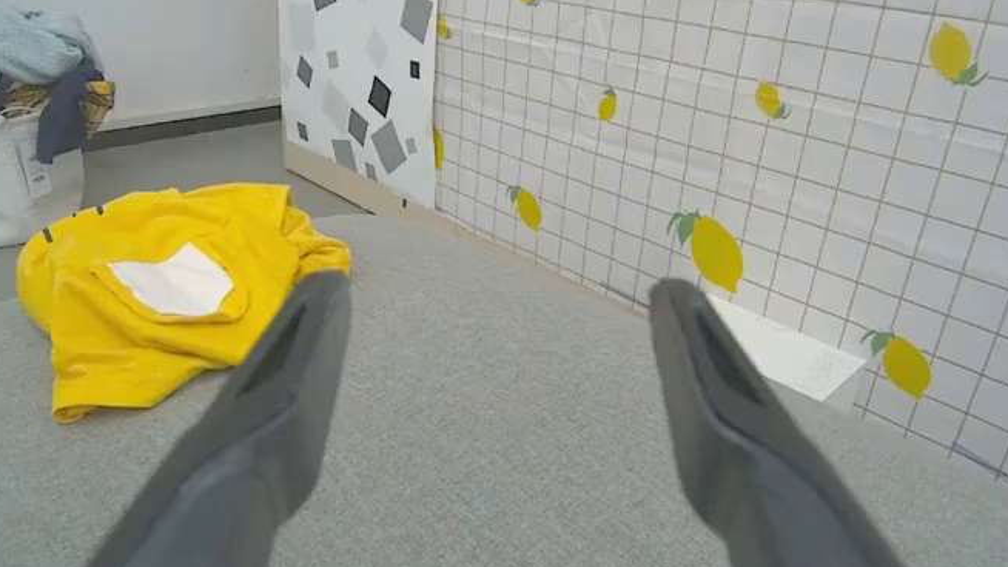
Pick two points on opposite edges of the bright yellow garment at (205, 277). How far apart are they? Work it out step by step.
Actual size ≈ 17.3 cm
Endpoints: (48, 333), (321, 236)
Apparent size = √((321 − 48)² + (333 − 236)²) = 290 px
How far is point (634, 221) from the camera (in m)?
1.098
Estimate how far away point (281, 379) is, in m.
0.090
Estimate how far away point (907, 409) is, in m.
0.875
